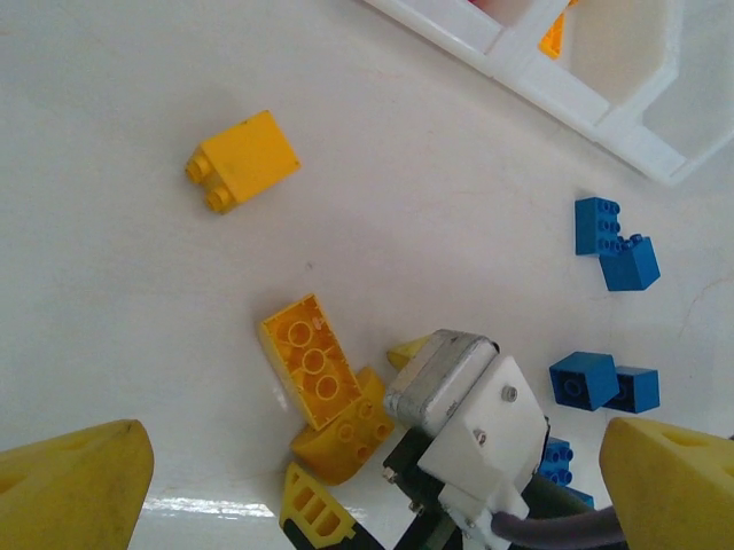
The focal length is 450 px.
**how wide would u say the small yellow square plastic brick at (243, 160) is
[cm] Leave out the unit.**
3.1

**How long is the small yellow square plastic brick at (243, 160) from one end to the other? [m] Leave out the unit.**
0.047

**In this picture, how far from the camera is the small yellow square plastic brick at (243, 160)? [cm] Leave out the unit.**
20.6

